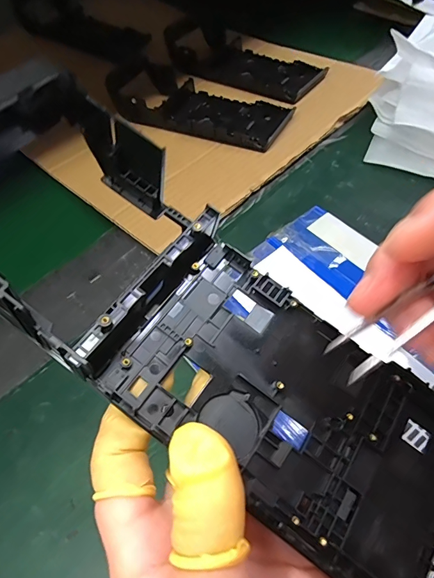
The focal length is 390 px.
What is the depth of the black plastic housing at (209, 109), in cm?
46.8
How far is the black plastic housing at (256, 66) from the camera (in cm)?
51.4
